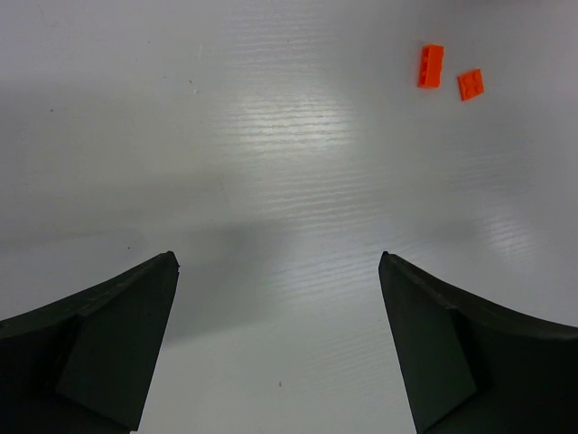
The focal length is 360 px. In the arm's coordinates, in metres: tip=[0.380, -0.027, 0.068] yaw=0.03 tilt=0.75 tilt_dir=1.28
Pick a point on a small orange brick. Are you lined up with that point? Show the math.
Small orange brick: at (470, 81)
Spot straight below the gripper: (250, 232)
Gap right in the image: about 0.147 m
Gap up in the image: about 0.091 m
Image right, in the arm's axes = (cos(yaw), sin(yaw)) = (cos(0.03), sin(0.03)) = (1.000, 0.030)
Image up, in the arm's axes = (-sin(yaw), cos(yaw)) = (-0.030, 1.000)
Move = gap right * image right + gap up * image up = 0.147 * (1.000, 0.030) + 0.091 * (-0.030, 1.000) = (0.144, 0.095) m
Goal = tip + move = (0.380, -0.027) + (0.144, 0.095) = (0.524, 0.068) m
Distance to move = sqrt(0.144^2 + 0.095^2) = 0.173 m
Lined up (within 0.02 m)? 0.173 >= 0.02, so no
